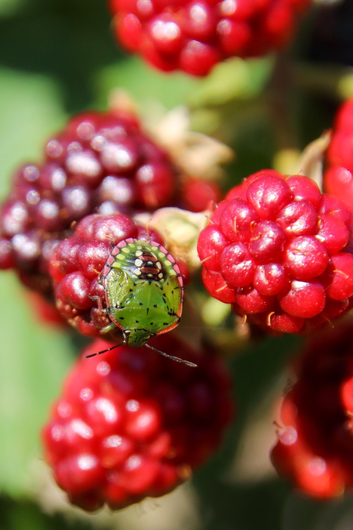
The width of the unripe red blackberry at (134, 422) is 1.6 cm.
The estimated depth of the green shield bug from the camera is 7.7 cm.
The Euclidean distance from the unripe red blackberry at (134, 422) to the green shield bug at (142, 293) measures 1.8 cm.
